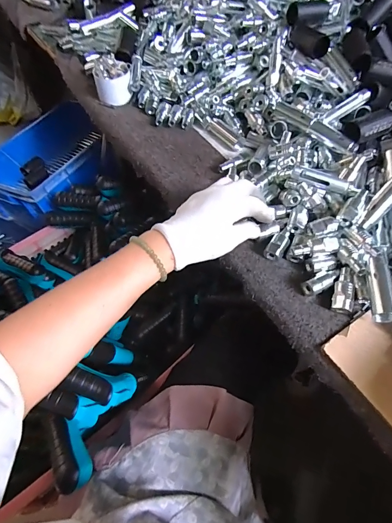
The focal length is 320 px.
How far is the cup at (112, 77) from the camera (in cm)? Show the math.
Edge pixels: (112, 54), (112, 106)
True span ~ 9.4 cm
Span in the image = 106 - 54 = 52 px
Depth = focal length * true span / span in the image = 320 * 9.4 / 52 = 57.8 cm
